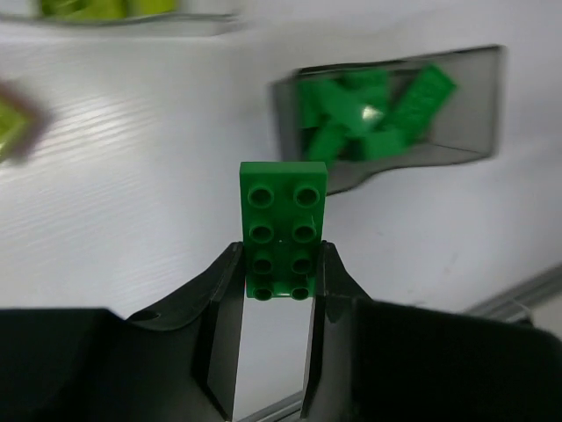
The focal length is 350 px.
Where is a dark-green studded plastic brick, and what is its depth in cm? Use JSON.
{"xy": [282, 193], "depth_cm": 12.6}
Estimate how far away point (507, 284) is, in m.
0.42
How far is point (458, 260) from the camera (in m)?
0.38
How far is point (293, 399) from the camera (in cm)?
35.7
